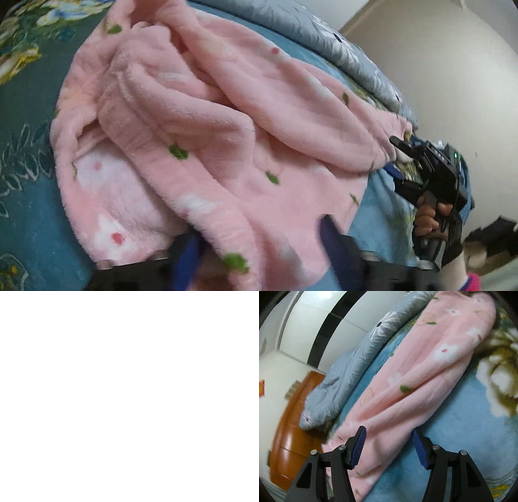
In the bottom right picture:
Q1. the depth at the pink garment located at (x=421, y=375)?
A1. ~4 inches

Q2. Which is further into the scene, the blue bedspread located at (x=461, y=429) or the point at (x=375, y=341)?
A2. the point at (x=375, y=341)

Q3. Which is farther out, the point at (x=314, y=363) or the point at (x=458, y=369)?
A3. the point at (x=314, y=363)

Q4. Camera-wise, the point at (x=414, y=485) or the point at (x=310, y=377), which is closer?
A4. the point at (x=414, y=485)

